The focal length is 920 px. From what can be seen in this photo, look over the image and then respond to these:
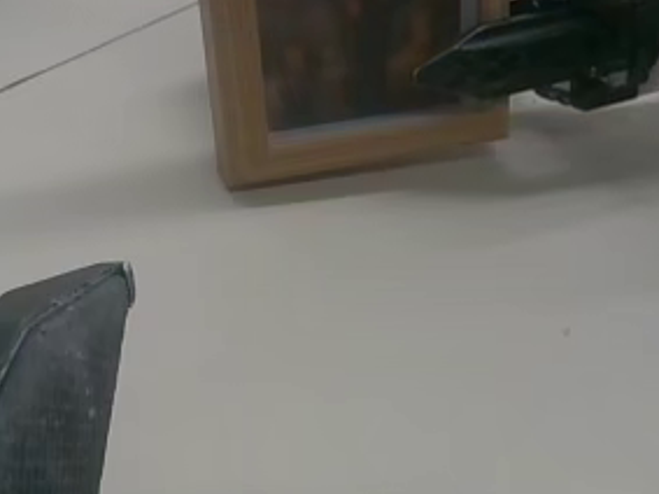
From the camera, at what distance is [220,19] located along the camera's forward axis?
33.7 cm

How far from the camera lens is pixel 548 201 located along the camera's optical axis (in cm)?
37.8

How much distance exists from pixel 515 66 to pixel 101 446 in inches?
11.67

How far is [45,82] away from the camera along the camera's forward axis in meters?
0.41

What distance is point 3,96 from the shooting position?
1.303 feet

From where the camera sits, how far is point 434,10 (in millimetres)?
363

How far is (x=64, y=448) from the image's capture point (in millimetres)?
79

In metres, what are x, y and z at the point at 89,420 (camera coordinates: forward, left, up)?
(0.087, 0.022, -0.016)

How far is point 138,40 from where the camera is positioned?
45.4 centimetres

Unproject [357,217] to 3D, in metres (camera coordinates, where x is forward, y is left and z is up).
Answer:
(0.358, -0.011, 0.012)

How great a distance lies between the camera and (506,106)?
0.39 meters

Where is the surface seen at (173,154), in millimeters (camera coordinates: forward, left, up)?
(379, 64, 38)

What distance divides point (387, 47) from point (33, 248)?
155mm

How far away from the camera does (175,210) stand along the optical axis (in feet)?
1.15
